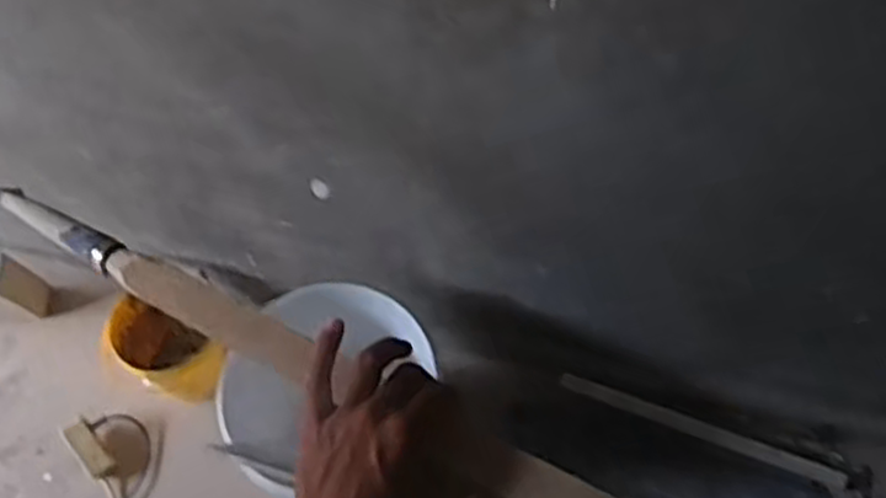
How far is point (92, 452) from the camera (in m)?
1.452
